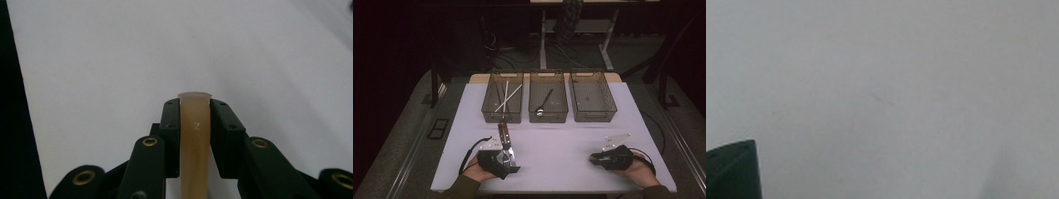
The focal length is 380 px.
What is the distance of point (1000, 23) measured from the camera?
21.2 centimetres

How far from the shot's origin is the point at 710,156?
0.268ft

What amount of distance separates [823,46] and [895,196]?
81 millimetres

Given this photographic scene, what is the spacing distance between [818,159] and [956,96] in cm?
6.9

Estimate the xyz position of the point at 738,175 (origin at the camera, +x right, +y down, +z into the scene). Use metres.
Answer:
(-0.030, 0.016, 0.080)

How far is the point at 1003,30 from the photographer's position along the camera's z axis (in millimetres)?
208

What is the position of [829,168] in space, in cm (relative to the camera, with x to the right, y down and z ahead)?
(-1.9, 2.5, 13.9)

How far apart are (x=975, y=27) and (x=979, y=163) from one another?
0.088 meters

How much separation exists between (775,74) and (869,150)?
0.054m

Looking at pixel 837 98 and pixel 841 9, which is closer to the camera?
pixel 837 98

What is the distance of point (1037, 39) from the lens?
0.683 feet

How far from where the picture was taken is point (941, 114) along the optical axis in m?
0.163

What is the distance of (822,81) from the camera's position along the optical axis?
16.6 centimetres

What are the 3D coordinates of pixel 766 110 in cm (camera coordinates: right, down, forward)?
(-4.5, 0.5, 15.2)

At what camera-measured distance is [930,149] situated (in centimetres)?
15.1

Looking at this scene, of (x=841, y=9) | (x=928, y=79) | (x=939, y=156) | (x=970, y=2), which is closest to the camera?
(x=939, y=156)

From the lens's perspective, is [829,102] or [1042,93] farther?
[1042,93]

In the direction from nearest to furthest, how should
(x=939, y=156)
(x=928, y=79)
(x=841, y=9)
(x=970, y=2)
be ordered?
(x=939, y=156) → (x=928, y=79) → (x=841, y=9) → (x=970, y=2)

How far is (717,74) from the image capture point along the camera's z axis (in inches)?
6.33

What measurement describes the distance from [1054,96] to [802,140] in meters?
0.120

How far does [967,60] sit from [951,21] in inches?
1.15

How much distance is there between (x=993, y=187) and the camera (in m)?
0.143

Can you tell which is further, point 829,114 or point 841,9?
point 841,9
